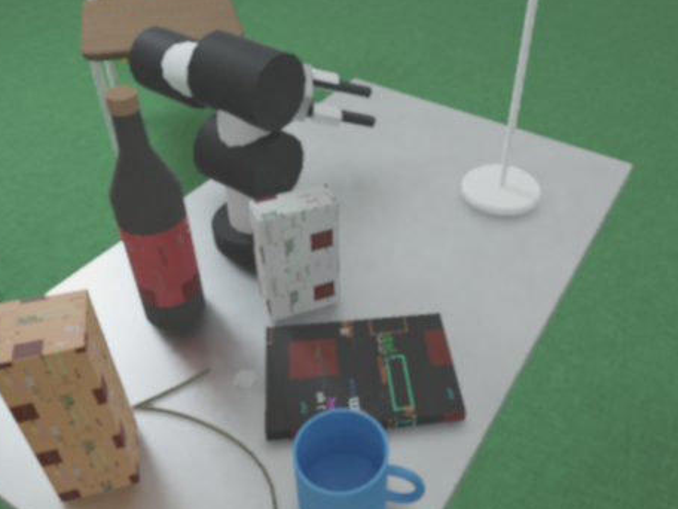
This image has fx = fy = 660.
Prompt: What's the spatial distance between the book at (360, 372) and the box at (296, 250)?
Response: I'd say 15.9cm.

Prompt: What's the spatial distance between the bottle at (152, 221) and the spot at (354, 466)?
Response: I'd say 33.3cm.

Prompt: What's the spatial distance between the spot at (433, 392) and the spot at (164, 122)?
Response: I'd say 194.1cm.

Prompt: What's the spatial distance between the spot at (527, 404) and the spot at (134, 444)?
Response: I'd say 101.6cm.

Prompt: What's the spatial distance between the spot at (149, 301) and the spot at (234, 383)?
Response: I'd say 14.4cm.

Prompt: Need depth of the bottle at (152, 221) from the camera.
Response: Approximately 72.0cm.

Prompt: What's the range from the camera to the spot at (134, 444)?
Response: The depth is 68.9cm.

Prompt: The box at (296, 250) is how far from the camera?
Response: 77.5cm, roughly.

